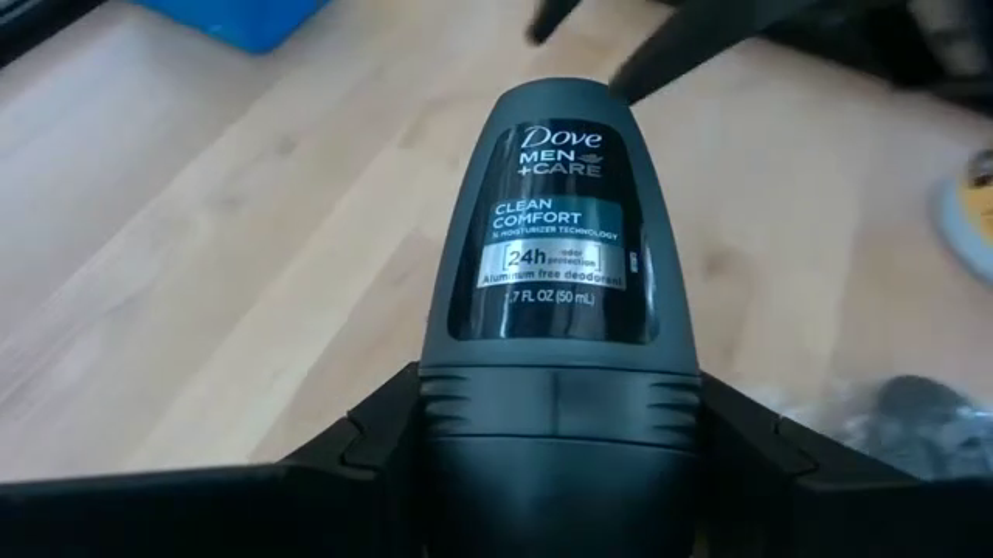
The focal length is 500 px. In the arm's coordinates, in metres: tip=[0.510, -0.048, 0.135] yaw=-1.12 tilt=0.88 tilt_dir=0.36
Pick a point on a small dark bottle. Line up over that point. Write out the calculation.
Small dark bottle: at (551, 233)
Going straight down, the gripper lands at: (547, 371)
Gap right in the picture ≈ -0.005 m
Gap up in the picture ≈ 0.009 m
Picture right, in the arm's axes = (cos(yaw), sin(yaw)) = (cos(-1.12), sin(-1.12)) = (0.436, -0.900)
Picture up, in the arm's axes = (-sin(yaw), cos(yaw)) = (0.900, 0.436)
Move = gap right × picture right + gap up × picture up = -0.005 × (0.436, -0.900) + 0.009 × (0.900, 0.436) = (0.006, 0.008) m
Target = tip + move = (0.510, -0.048) + (0.006, 0.008) = (0.516, -0.040) m
Distance to move = √(0.006² + 0.008²) = 0.010 m
Lined up before the move (within 0.02 m)? 0.010 < 0.02, so yes
